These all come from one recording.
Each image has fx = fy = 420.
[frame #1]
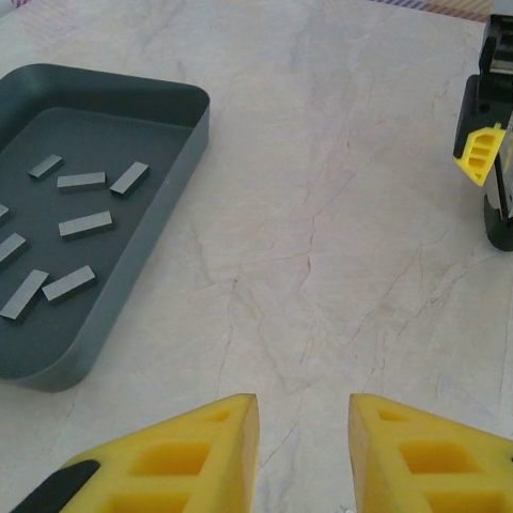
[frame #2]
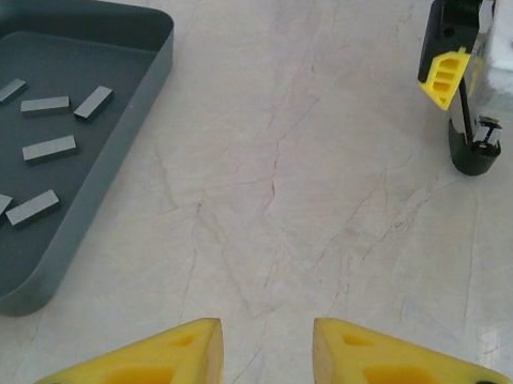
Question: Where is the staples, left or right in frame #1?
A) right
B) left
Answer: B

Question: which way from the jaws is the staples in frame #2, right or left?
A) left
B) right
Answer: A

